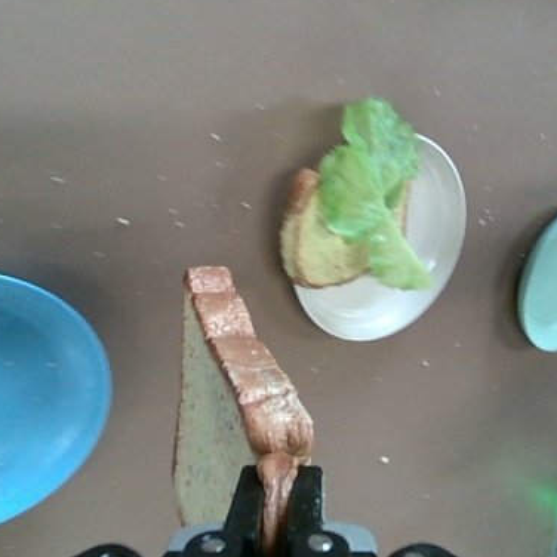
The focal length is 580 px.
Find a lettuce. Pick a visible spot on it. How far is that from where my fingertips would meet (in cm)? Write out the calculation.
Where the fingertips would meet: at (280, 498), depth: about 16.4 cm
Lettuce: at (368, 171), depth: about 44.0 cm
Forward = object depth - fingertip depth = 44.0 - 16.4 = 27.6 cm
Right of the fingertips: about 5.0 cm
Down from the fingertips: about -14.7 cm
Total distance = sqrt(forward^2 + right^2 + down^2) = sqrt(27.6^2 + 5.0^2 + (-14.7)^2) = 31.7 cm
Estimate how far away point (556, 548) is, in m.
1.045
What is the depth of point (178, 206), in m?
0.431
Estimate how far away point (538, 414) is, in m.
0.836
